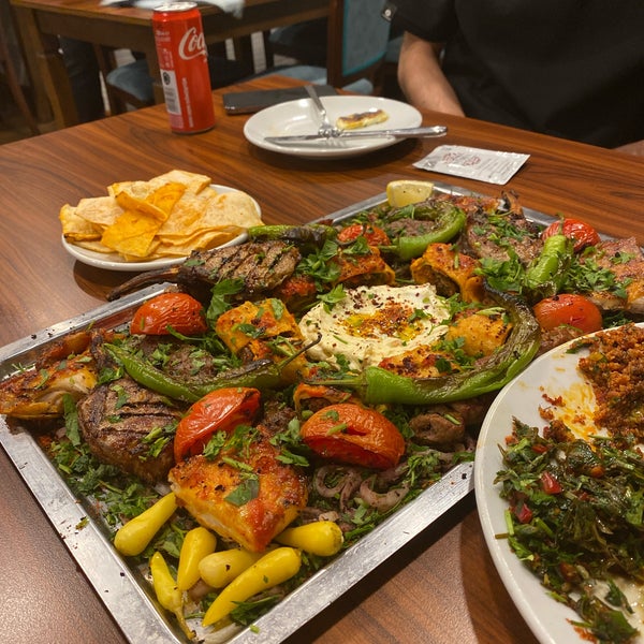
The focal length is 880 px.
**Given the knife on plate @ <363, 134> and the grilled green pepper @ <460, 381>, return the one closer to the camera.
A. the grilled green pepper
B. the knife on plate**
A

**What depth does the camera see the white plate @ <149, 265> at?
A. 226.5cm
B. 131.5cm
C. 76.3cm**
C

